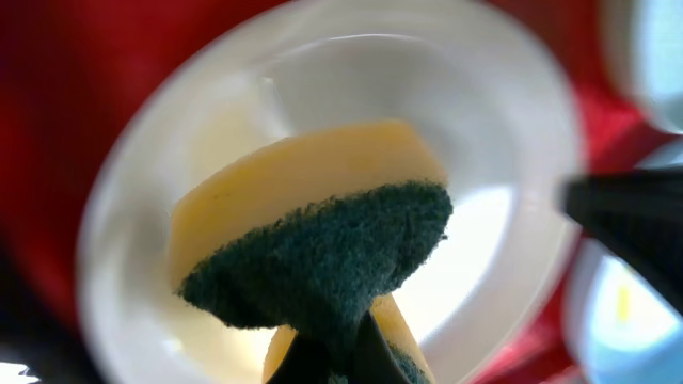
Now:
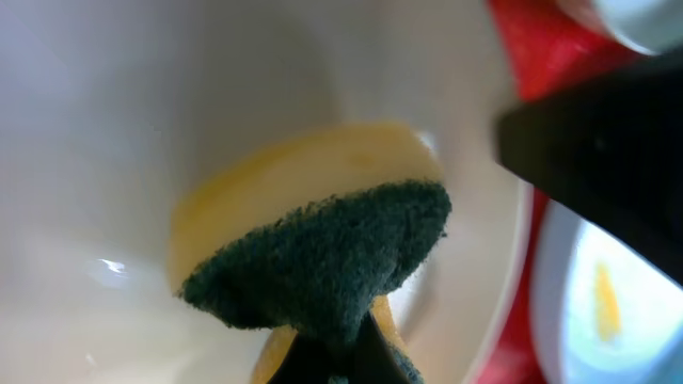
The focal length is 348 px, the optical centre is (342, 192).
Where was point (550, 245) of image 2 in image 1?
[586, 255]
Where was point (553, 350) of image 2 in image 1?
[576, 328]
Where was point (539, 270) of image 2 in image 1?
[575, 271]
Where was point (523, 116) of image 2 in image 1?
[589, 180]
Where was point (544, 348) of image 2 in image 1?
[570, 326]
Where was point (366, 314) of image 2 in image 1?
on the gripper
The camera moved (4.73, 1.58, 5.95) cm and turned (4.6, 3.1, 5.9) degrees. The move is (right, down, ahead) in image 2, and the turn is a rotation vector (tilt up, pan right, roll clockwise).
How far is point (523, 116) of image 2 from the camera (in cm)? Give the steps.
Same point in image 1: (589, 180)
Lens distortion: small
Without the rotation = (589, 180) rotated by (-4.6, -3.1, -5.9) degrees = (560, 184)
Shift in y = 184 - 116 = 68 px
Pixels from centre = 184 - 192 = -8 px
Depth = (focal length * move down - pixels from centre * move ahead) / shift = (348 * 1.58 - (-8) * 5.95) / 68 = (549.84 - (-47.6)) / 68 = 597.44 / 68 = 8.8 cm
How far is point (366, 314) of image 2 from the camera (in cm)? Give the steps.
Same point in image 1: it moves with the camera, so can't triangulate
Depth ~ 7.9 cm
